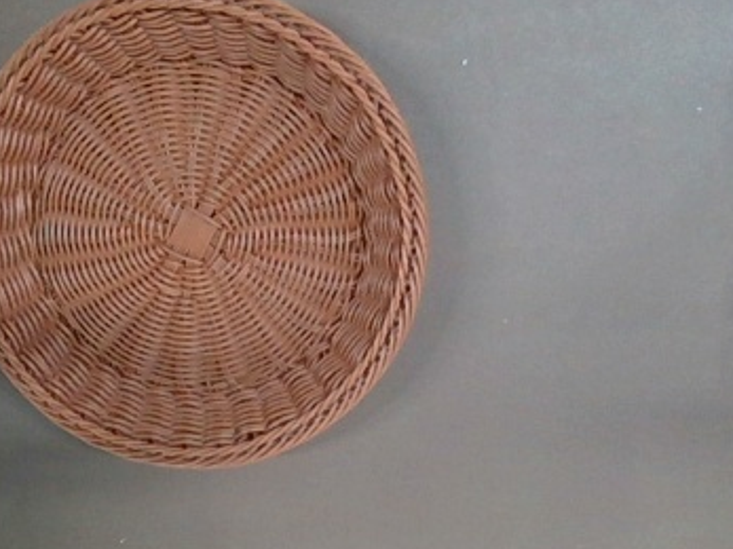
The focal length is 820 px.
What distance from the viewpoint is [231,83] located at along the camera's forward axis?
20.57 inches

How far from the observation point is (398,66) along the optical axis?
1.771ft

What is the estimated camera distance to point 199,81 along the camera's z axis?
0.522 metres

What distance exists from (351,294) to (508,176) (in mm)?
126

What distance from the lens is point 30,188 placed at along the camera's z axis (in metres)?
0.526

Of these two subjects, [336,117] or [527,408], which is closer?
[336,117]

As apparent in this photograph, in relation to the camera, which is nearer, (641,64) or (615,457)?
(641,64)

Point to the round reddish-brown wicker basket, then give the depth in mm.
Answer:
(191, 222), 531 mm

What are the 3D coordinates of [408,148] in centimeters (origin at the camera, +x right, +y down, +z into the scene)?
(2.3, -7.1, 48.9)

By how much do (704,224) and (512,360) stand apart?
0.150 meters

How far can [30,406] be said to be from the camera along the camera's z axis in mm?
560

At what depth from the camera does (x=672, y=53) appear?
548 millimetres

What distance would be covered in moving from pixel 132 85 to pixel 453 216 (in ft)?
0.729

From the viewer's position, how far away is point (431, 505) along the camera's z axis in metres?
0.583

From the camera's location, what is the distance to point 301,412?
520 mm

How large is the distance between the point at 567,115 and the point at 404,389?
0.678 feet

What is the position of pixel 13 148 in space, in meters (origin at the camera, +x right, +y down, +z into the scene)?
(-0.221, -0.079, 0.507)
